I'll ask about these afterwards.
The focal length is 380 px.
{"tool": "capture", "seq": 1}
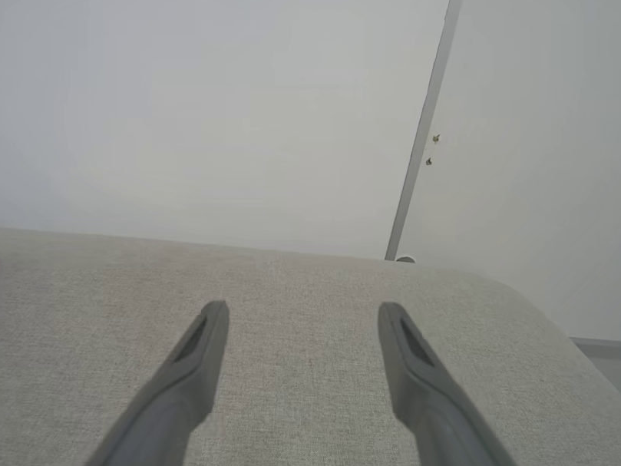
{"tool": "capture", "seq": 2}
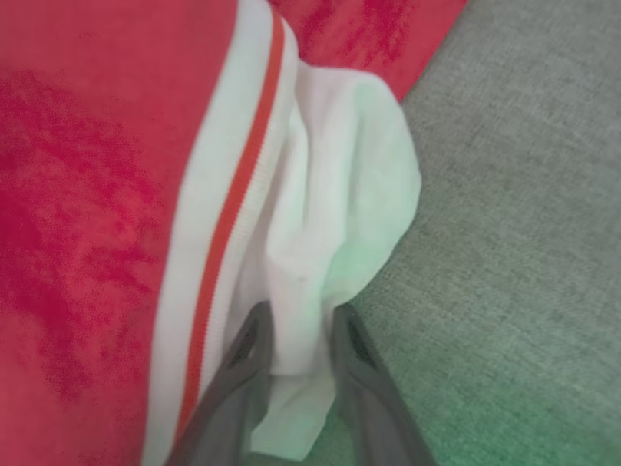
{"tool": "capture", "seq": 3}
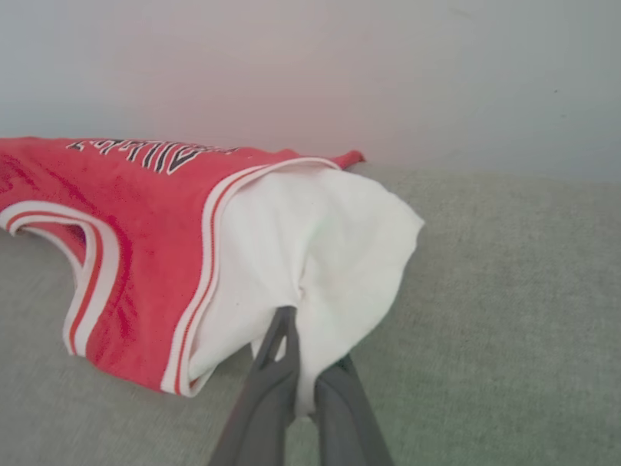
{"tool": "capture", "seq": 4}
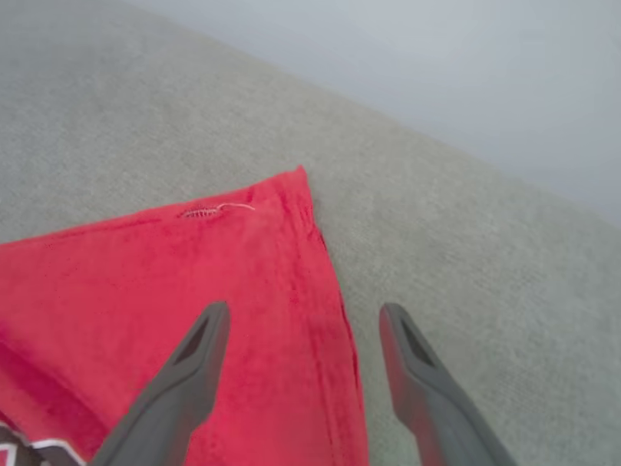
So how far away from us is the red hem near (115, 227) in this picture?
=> 229 mm
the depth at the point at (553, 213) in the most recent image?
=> 267 mm
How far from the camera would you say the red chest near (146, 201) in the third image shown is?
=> 204 mm
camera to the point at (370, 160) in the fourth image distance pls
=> 269 mm
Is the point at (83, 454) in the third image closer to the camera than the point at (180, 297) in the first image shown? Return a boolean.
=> true
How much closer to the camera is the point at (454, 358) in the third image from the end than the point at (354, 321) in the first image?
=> 242 mm
